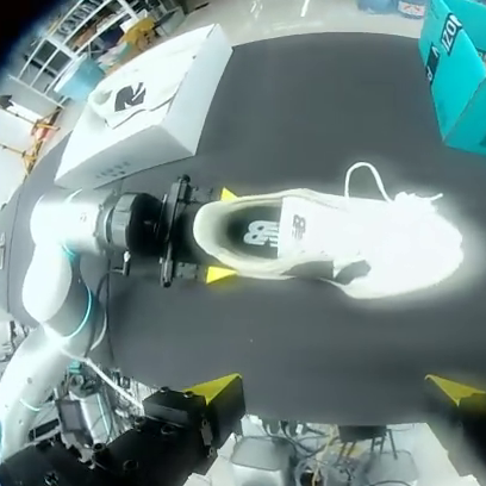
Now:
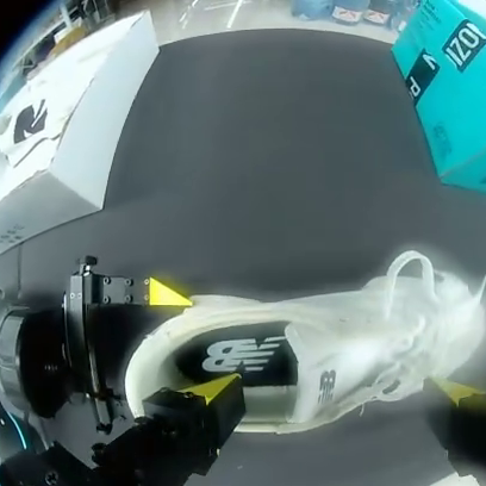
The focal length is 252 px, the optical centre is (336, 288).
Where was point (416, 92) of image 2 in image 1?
[430, 77]
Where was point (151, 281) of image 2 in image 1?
[224, 190]
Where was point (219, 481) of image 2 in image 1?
[232, 351]
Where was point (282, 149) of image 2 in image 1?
[320, 121]
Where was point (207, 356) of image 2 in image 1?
[248, 231]
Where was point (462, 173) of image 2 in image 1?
[459, 135]
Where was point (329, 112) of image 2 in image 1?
[356, 95]
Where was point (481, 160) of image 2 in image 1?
[468, 122]
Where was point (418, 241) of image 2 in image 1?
[417, 185]
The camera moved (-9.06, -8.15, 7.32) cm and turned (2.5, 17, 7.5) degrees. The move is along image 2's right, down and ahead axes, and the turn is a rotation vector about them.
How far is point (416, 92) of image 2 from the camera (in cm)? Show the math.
Match in image 1: (430, 77)
Lens distortion: too large to triangulate
Estimated depth ≈ 25.5 cm
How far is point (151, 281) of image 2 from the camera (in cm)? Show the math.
Match in image 1: (224, 190)
Lens distortion: too large to triangulate
Estimated depth ≈ 14.7 cm
